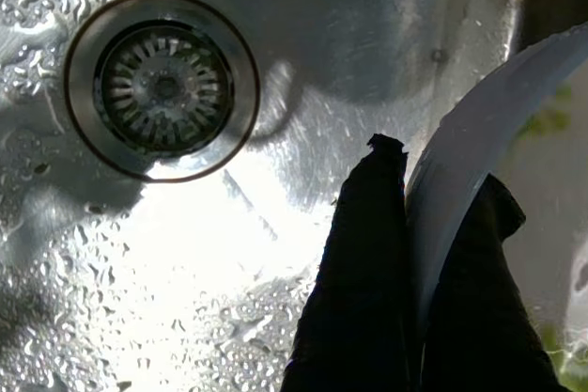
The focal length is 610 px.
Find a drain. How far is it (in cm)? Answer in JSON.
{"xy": [160, 60], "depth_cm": 39.0}
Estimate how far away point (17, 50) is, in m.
0.362
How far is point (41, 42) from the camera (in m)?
0.365
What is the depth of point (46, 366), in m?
0.413
